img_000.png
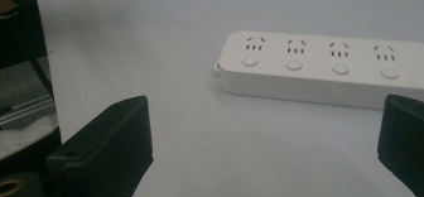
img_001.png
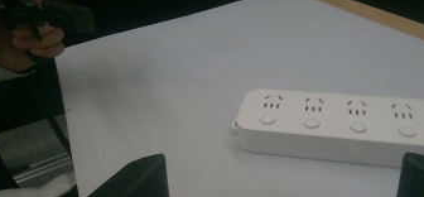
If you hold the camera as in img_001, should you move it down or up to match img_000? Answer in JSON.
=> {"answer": "down"}
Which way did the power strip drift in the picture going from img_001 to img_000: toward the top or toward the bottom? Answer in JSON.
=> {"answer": "toward the top"}
